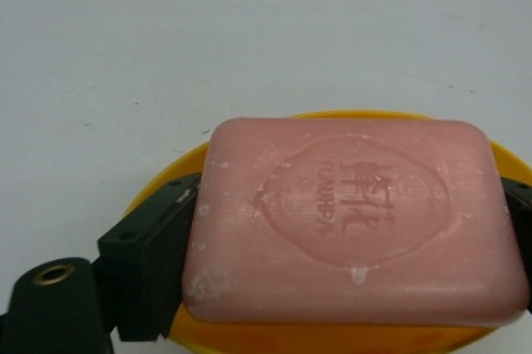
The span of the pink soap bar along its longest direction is 6.6 cm.
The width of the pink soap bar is 4.4 cm.
